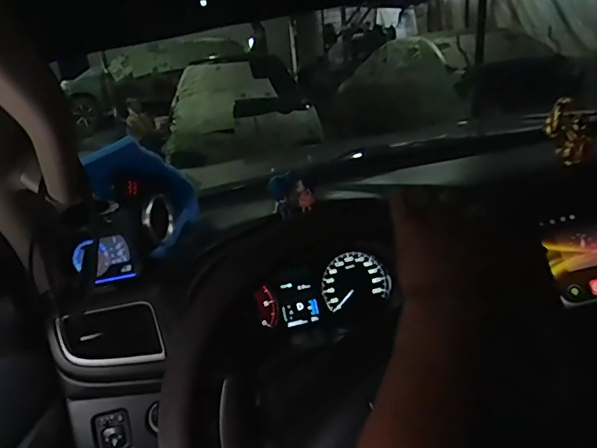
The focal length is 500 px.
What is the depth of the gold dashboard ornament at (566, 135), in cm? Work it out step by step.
Edge pixels: (553, 105), (584, 160)
Actual size ≈ 7.9 cm
Apparent size = sqrt((584 - 553)^2 + (160 - 105)^2) = 63 px
Depth = focal length * actual size / apparent size = 500 * 7.9 / 63 = 62.7 cm
